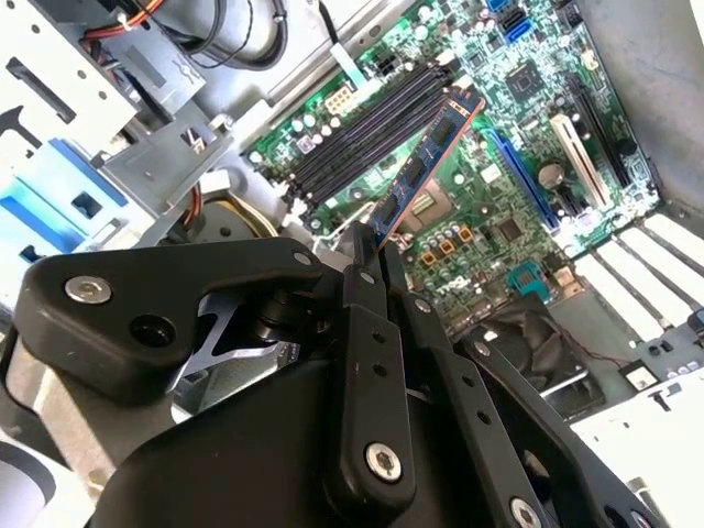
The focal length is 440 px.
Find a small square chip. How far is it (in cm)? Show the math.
Position in the image: (524, 81)
Opposite edges: (511, 91), (538, 73)
Apparent span = √((538 - 511)² + (91 - 73)²) = 32 px
Physical span ≈ 2.2 cm
Distance = focal length × physical span / apparent span = 440 × 2.2 / 32 = 30.3 cm
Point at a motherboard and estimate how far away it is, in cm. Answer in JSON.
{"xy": [548, 175], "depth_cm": 34.0}
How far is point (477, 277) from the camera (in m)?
0.39
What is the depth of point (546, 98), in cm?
31.6
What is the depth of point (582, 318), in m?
0.33
